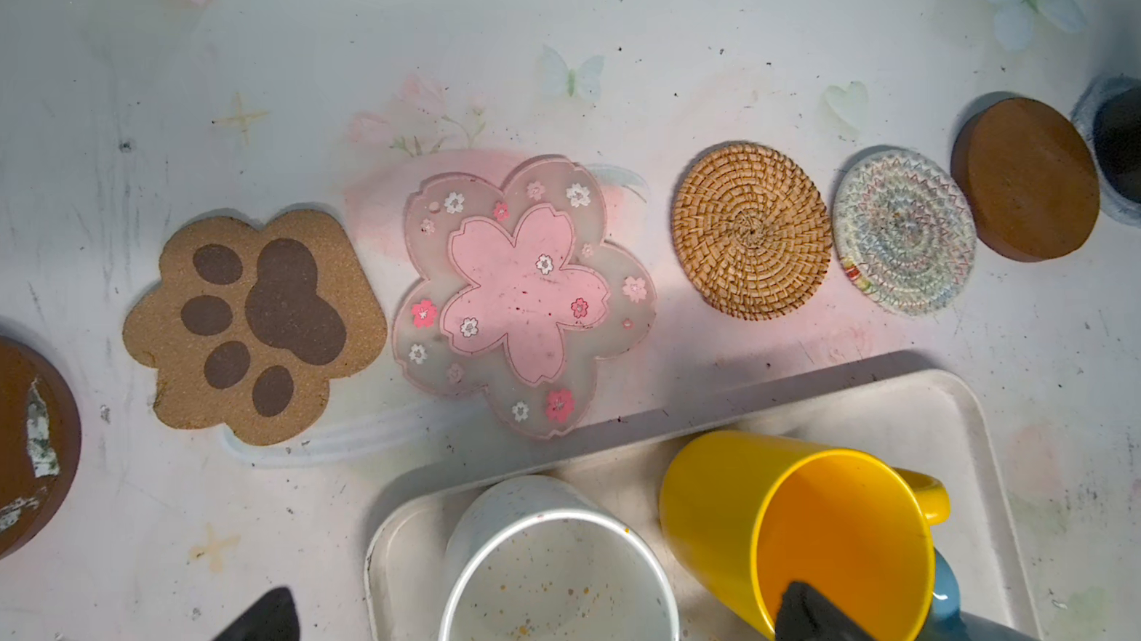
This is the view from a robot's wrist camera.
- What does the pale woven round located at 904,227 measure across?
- around 10.9 cm
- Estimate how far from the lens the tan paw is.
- around 26.2 cm
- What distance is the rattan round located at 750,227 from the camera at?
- around 31.1 cm
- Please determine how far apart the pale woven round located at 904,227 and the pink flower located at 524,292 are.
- around 26.0 cm
